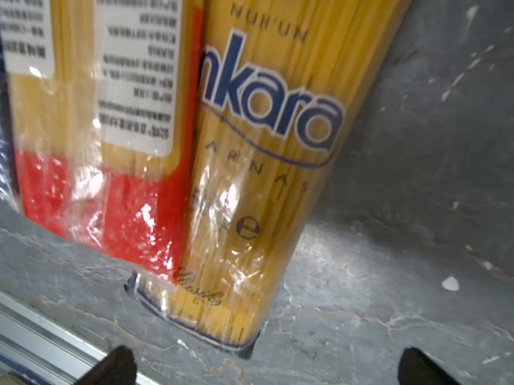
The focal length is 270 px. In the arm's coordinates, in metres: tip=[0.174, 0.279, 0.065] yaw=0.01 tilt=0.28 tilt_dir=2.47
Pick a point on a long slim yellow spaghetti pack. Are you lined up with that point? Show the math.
Long slim yellow spaghetti pack: pixel (102, 21)
Going straight down, the gripper lands at: (288, 272)
Offset right in the picture ≈ -0.063 m
Offset up in the picture ≈ 0.106 m
Picture right, in the arm's axes = (cos(yaw), sin(yaw)) = (cos(0.01), sin(0.01)) = (1.000, 0.010)
Picture up, in the arm's axes = (-sin(yaw), cos(yaw)) = (-0.010, 1.000)
Move = offset right × picture right + offset up × picture up = -0.063 × (1.000, 0.010) + 0.106 × (-0.010, 1.000) = (-0.064, 0.105) m
Goal = tip + move = (0.174, 0.279) + (-0.064, 0.105) = (0.110, 0.384) m
Length of the move = √((-0.064)² + 0.105²) = 0.123 m
Lined up (within 0.02 m)? 0.123 ≥ 0.02, so no
